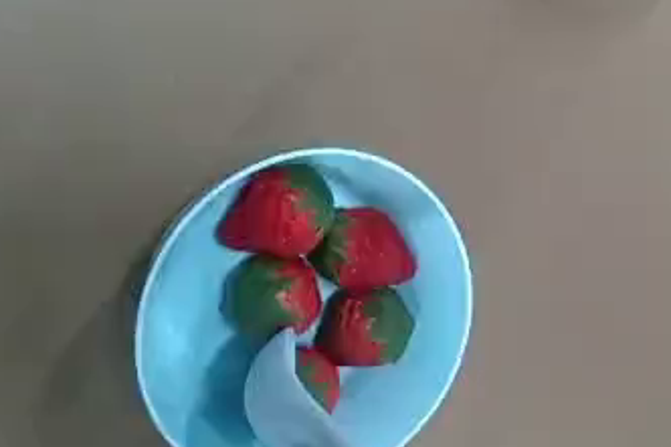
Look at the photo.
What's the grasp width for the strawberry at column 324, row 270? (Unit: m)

Around 0.034 m.

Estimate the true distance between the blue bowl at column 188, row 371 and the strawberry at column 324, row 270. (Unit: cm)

Around 5.9 cm.

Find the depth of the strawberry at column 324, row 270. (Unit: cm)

Around 27.6 cm.

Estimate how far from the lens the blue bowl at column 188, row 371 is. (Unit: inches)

Around 10.7 in.

